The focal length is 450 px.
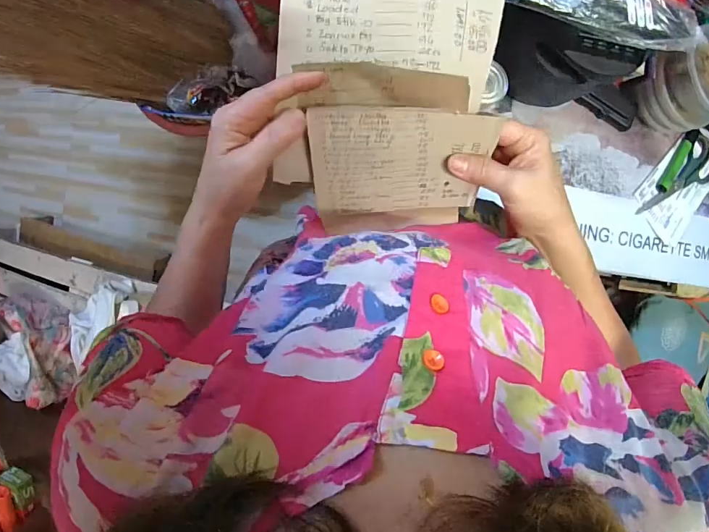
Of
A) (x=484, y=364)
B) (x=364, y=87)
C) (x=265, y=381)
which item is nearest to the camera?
(x=265, y=381)

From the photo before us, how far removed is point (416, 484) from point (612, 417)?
13.1cm

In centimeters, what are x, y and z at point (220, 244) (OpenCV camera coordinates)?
(-10.8, -1.6, 34.6)

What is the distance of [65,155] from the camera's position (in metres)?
1.141

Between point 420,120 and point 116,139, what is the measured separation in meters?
1.302

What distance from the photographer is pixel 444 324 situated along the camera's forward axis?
0.262 m

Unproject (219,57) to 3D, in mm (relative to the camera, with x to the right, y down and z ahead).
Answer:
(-280, -431, 821)

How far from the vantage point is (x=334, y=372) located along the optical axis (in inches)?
9.10

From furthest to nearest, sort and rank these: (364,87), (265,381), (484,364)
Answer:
(364,87) > (484,364) > (265,381)

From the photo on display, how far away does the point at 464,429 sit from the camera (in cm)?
20.9

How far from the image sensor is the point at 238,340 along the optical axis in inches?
9.82

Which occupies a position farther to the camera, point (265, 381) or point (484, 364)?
point (484, 364)

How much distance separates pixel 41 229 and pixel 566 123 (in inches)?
55.98

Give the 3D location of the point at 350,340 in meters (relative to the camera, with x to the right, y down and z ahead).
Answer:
(-0.002, 0.042, 0.248)

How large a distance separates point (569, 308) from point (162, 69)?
799mm

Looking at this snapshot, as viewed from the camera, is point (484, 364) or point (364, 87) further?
point (364, 87)

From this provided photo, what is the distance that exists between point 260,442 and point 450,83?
0.241 metres

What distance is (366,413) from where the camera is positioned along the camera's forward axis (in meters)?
0.215

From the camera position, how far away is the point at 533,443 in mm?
205

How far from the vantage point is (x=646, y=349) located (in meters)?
0.789

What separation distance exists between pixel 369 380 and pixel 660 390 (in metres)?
0.241

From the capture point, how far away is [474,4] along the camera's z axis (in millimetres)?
260
